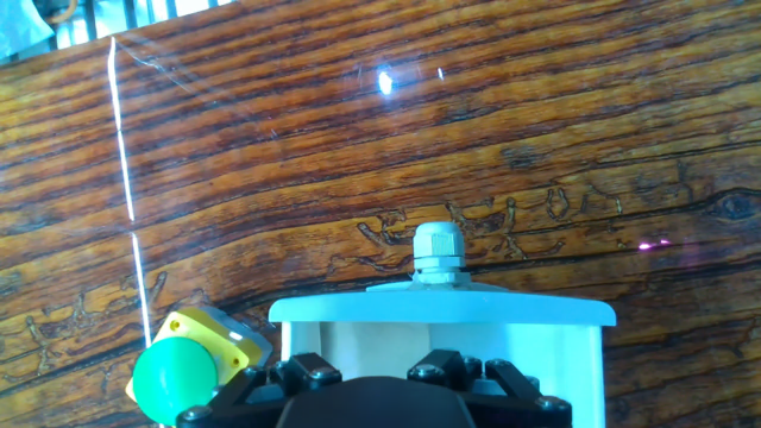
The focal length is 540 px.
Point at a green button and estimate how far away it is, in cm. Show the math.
Location: (175, 369)
Edges: (137, 401), (209, 355)
Span in the image = sqrt((209 - 137)^2 + (401 - 355)^2) = 85 px
Physical span ≈ 5.7 cm
Distance from the camera = focal length * physical span / span in the image = 540 * 5.7 / 85 = 36.2 cm
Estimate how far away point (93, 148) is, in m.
0.490
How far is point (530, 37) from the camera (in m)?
0.463
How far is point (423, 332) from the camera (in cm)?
28.1
